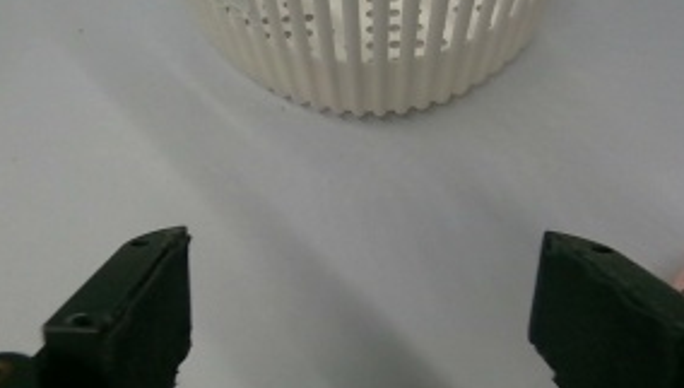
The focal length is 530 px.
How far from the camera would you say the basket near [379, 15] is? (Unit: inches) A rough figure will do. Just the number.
6
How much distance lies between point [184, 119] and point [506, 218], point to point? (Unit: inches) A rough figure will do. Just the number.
5
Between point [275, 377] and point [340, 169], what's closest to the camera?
point [275, 377]
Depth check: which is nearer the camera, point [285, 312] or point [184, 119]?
point [285, 312]
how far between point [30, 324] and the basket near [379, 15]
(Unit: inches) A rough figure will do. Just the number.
6
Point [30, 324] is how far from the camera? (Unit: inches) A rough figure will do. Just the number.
6
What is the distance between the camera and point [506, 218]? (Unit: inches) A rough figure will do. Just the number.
7
